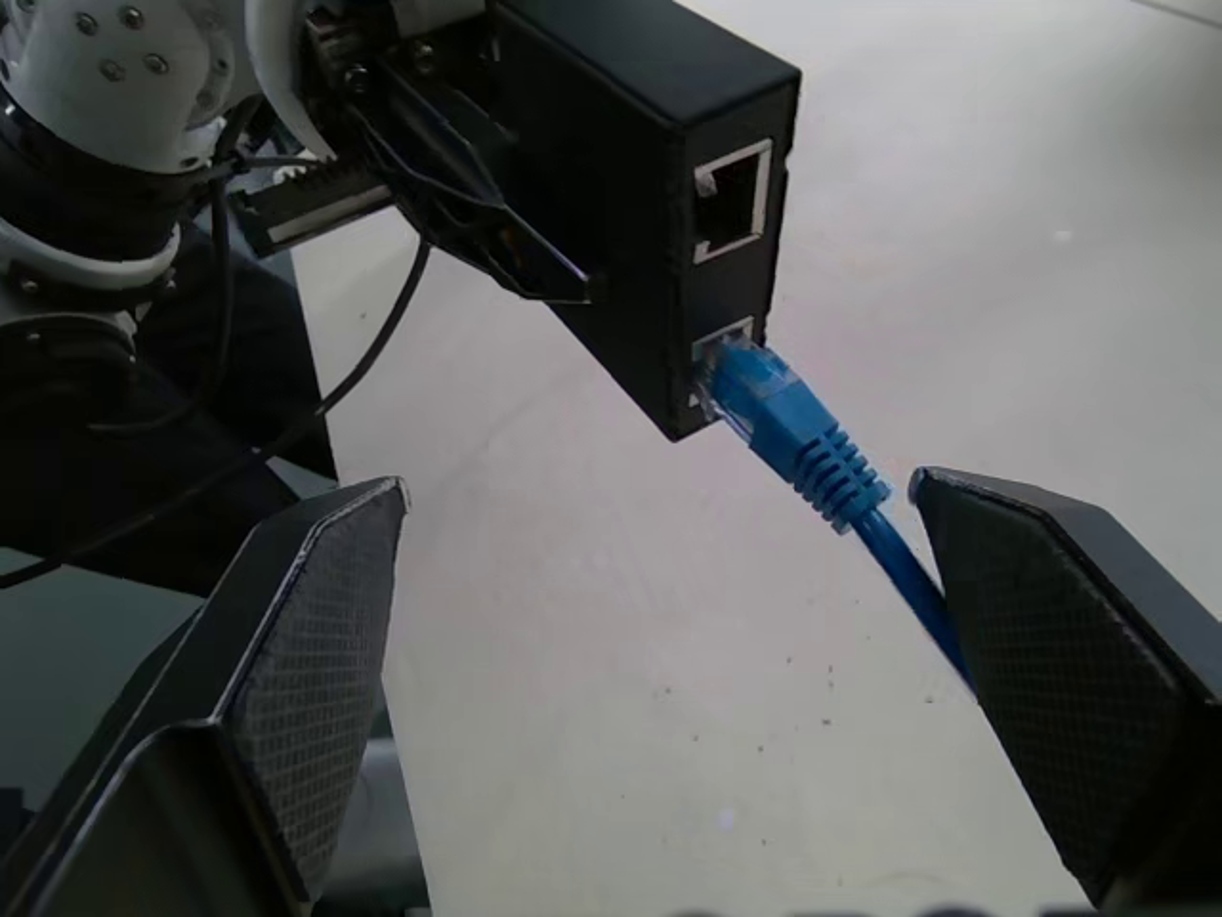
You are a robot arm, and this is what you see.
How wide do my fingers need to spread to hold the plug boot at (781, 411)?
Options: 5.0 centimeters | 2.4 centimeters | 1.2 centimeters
1.2 centimeters
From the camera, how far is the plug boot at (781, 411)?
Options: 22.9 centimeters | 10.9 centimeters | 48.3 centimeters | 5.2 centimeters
10.9 centimeters
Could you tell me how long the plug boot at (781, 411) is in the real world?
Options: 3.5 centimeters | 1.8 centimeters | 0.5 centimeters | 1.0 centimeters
3.5 centimeters
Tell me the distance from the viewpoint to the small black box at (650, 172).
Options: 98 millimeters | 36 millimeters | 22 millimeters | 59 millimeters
98 millimeters
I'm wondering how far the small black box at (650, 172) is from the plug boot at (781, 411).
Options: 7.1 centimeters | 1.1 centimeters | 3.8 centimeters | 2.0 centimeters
3.8 centimeters
